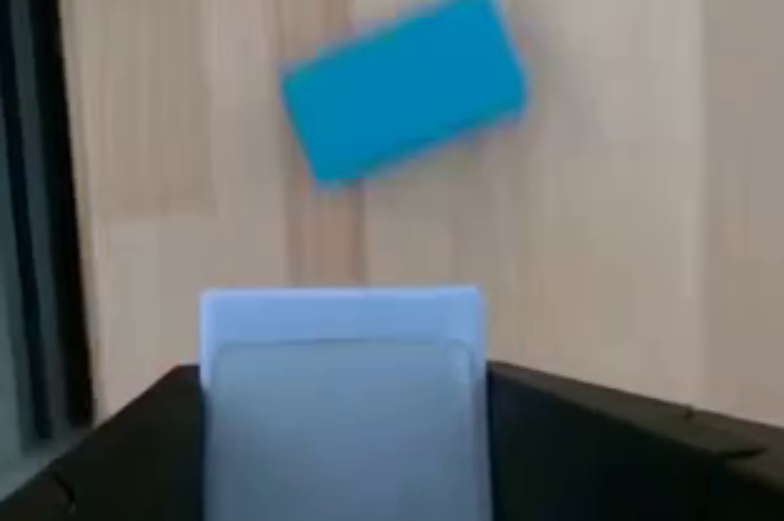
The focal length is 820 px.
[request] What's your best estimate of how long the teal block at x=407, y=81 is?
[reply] About 63 millimetres, I think.
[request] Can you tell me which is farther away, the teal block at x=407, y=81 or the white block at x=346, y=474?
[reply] The farther one is the teal block.
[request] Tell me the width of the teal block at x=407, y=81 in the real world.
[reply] About 36 millimetres, judging by the image.
